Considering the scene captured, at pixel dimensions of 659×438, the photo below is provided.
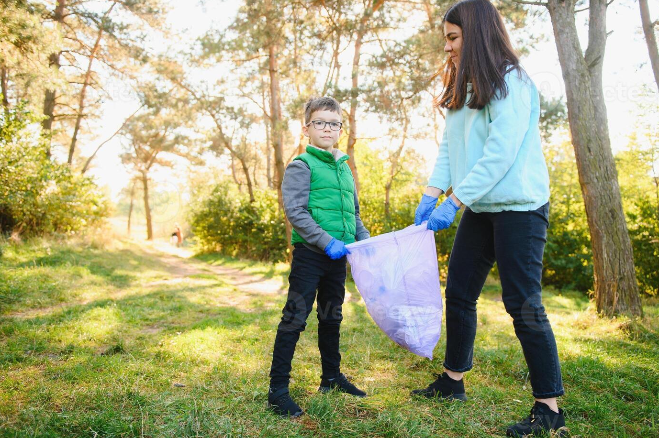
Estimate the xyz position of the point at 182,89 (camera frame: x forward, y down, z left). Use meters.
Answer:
(14.17, -4.40, 5.00)

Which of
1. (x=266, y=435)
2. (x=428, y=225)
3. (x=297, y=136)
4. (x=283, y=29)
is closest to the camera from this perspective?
(x=266, y=435)

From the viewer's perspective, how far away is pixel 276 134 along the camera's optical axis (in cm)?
870

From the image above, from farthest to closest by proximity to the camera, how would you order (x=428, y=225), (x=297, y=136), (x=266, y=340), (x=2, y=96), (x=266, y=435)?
(x=297, y=136), (x=2, y=96), (x=266, y=340), (x=428, y=225), (x=266, y=435)

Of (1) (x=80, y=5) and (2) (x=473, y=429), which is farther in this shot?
(1) (x=80, y=5)

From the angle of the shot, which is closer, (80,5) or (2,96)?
(2,96)

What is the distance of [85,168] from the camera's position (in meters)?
15.6

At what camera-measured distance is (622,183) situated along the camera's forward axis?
15.1m

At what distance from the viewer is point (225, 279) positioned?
8391 millimetres

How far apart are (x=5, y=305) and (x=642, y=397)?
4.99 meters

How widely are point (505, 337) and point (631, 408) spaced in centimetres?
162

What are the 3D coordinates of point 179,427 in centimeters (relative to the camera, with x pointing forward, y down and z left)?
(176, 88, 63)

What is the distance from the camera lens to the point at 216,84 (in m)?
14.0

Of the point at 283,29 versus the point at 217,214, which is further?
the point at 217,214

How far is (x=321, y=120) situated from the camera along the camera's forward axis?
7.53ft

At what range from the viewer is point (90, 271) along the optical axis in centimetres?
653

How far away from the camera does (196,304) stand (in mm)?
5099

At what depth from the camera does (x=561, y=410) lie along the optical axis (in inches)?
76.4

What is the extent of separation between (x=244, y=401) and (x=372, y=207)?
25.4 ft

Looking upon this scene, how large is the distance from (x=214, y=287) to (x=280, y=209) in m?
4.71

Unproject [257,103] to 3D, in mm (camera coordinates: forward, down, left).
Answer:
(12914, -3563, 2233)

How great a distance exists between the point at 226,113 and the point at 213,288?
355 inches

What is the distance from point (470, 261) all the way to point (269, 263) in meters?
9.23
